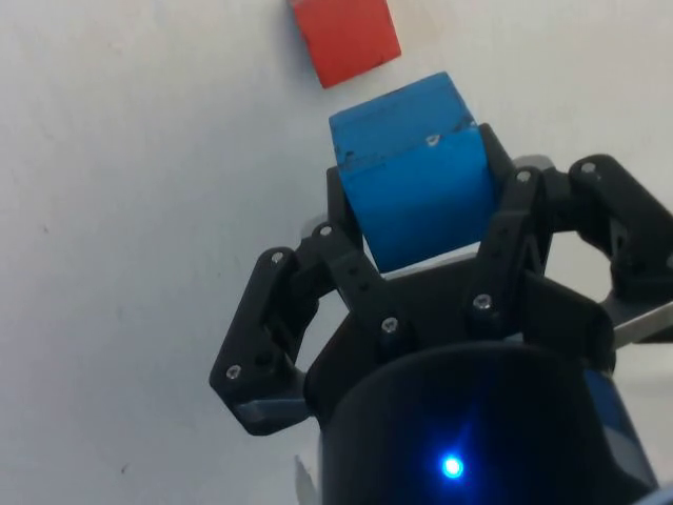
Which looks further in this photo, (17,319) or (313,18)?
(17,319)

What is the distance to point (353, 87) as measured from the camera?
0.430 meters

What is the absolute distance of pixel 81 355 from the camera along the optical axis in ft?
1.678

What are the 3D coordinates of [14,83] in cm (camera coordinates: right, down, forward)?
(-19.9, -10.5, 40.2)

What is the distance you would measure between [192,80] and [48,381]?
10.90 inches

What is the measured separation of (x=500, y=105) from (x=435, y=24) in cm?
7.6

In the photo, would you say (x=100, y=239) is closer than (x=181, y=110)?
No

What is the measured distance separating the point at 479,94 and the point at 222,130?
0.178m

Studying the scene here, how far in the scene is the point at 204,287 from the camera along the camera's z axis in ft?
1.624

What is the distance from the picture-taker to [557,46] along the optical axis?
437mm

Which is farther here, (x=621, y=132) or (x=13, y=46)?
(x=621, y=132)

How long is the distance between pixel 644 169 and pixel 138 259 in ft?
1.272

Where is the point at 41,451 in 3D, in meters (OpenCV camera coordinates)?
(-0.255, 0.173, 0.558)

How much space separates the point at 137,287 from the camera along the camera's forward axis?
1.597 ft

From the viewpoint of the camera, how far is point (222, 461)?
592mm

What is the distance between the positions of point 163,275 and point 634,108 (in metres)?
0.366

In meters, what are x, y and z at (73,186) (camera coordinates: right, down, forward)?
(-0.179, -0.045, 0.441)

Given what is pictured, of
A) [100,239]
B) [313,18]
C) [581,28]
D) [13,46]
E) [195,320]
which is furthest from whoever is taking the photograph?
[195,320]

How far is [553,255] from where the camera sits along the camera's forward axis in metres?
0.524

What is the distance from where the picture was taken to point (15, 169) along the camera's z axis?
43.0cm

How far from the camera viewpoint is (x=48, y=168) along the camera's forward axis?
1.418ft

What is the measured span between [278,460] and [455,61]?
0.389 m

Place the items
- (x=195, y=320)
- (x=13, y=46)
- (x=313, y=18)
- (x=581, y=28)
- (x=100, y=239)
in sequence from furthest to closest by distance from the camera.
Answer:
(x=195, y=320) → (x=100, y=239) → (x=581, y=28) → (x=13, y=46) → (x=313, y=18)
